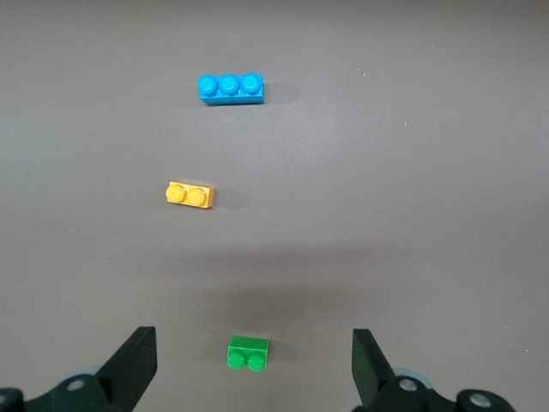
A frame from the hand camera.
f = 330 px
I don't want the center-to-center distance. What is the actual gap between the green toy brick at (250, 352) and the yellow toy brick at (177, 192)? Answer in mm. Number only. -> 217
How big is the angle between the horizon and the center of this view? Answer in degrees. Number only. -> 85
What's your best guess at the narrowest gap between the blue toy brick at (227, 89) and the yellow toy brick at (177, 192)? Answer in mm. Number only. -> 124
